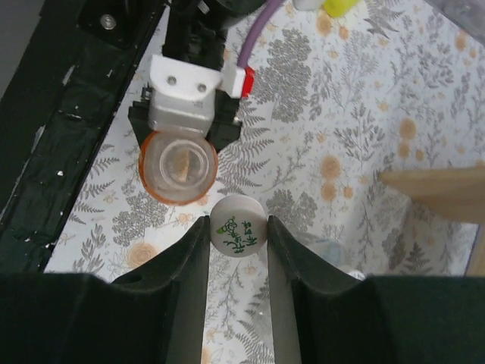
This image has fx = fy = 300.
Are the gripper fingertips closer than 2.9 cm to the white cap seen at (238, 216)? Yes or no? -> Yes
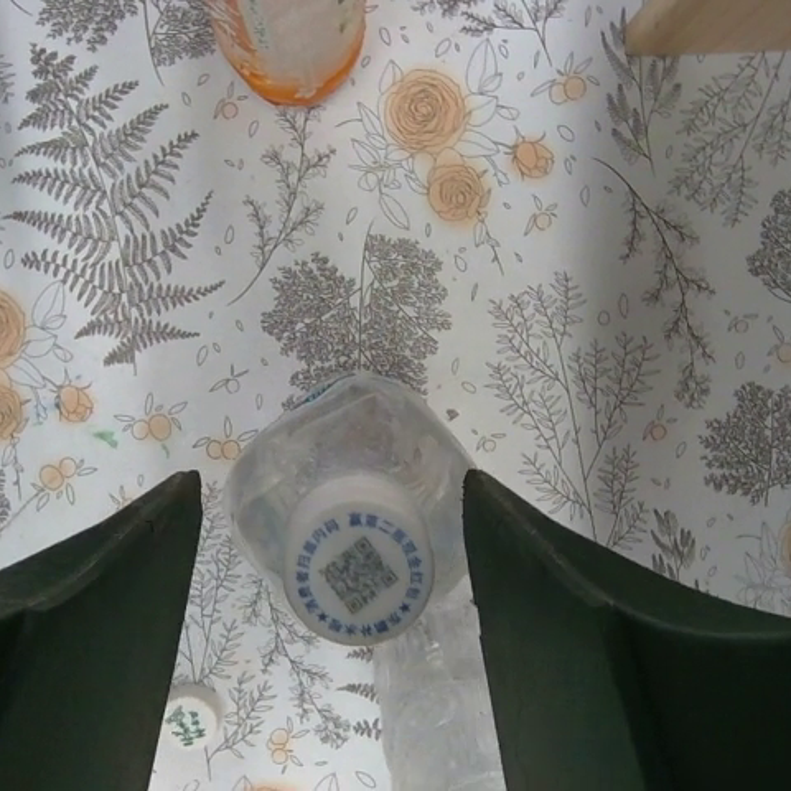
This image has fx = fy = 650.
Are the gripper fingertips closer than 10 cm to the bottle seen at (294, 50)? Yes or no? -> No
